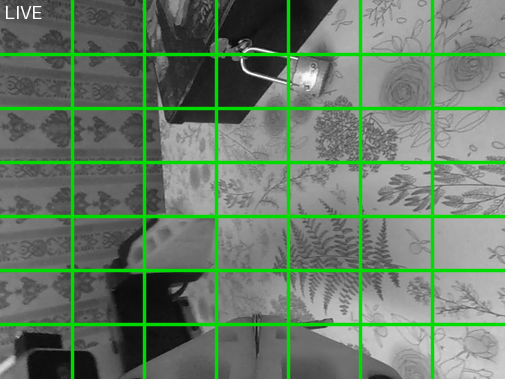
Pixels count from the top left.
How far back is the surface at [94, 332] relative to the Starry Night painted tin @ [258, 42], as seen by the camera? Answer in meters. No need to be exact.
0.37 metres
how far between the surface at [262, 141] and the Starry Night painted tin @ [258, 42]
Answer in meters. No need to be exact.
0.11 metres
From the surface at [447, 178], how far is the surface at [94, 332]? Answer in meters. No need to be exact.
0.68 metres
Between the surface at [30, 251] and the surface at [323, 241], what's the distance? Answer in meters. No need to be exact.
0.55 metres
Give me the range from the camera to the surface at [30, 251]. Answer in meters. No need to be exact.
0.62 metres
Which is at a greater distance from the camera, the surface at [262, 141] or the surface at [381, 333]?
the surface at [262, 141]
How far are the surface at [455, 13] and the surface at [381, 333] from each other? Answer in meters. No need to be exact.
0.22 metres
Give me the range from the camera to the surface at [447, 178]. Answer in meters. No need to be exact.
0.22 metres
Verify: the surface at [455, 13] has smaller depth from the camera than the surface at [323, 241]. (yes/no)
yes
